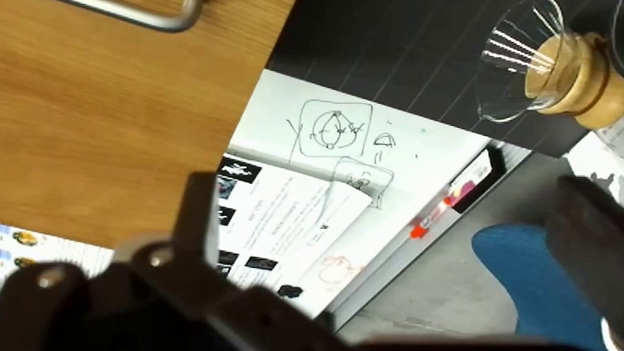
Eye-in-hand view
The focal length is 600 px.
Taking depth into account, what's the distance between the spot at x=143, y=159 and the spot at x=160, y=120? Round it.
5 cm
In this photo, does the spot at x=105, y=219 lie less than 30 cm from the point the shot was taken from? Yes or no?
no
Which of the spot at x=161, y=251 and the spot at x=188, y=36 is at the greater distance from the camera?
the spot at x=188, y=36
Need to know if the spot at x=160, y=120 is further from the camera than the spot at x=506, y=152. Yes or no?
no
